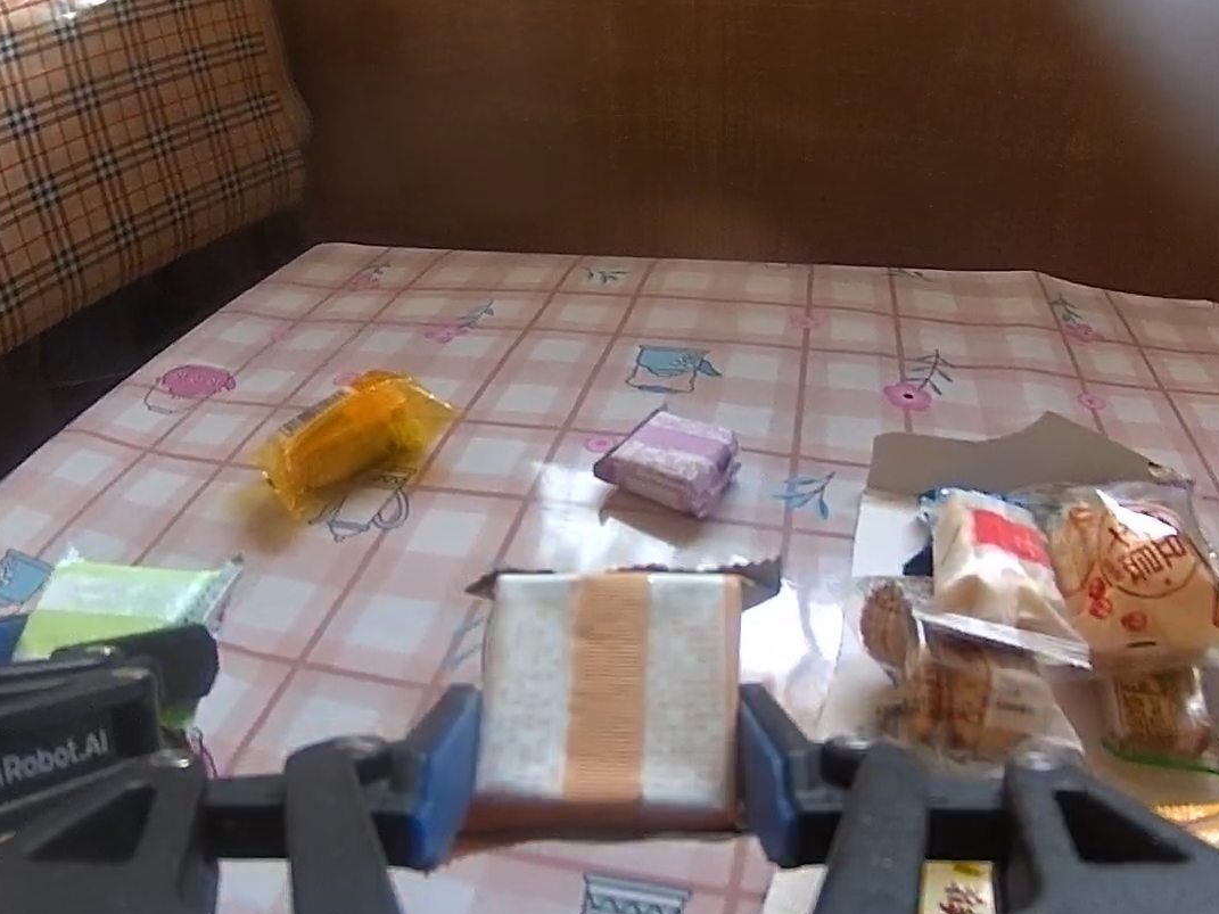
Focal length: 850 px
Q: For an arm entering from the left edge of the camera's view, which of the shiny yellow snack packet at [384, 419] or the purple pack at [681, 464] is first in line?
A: the shiny yellow snack packet
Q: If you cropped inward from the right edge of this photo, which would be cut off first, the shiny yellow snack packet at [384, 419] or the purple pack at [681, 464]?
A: the purple pack
